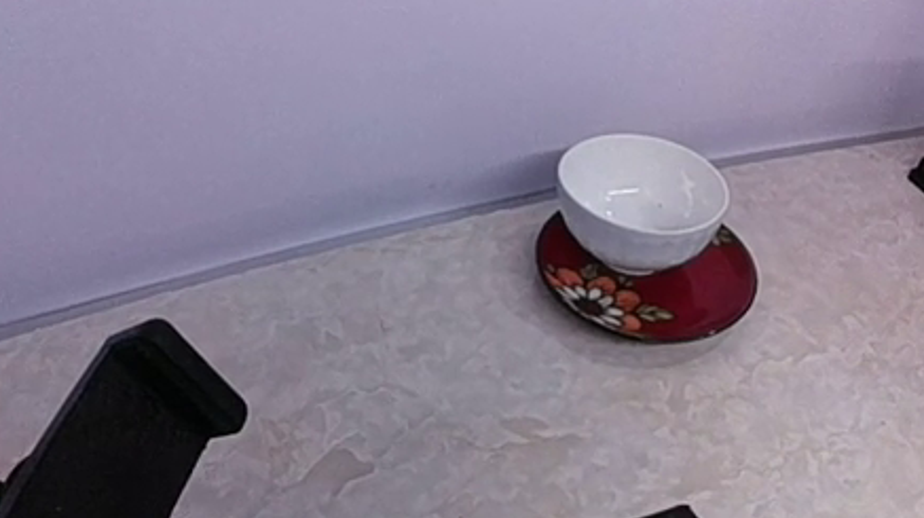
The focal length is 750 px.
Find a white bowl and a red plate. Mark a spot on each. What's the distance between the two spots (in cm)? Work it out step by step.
White bowl: at (643, 197), depth ≈ 53.7 cm
Red plate: at (694, 301), depth ≈ 51.0 cm
Offset across the image ≈ 8.4 cm
Depth offset = 53.7 - 51.0 = 2.7 cm
Total distance = √(offset across the image² + depth offset²) = √(8.4² + 2.7²) = 8.8 cm
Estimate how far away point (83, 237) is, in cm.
48.7
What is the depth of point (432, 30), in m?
0.488
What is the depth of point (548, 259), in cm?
52.1
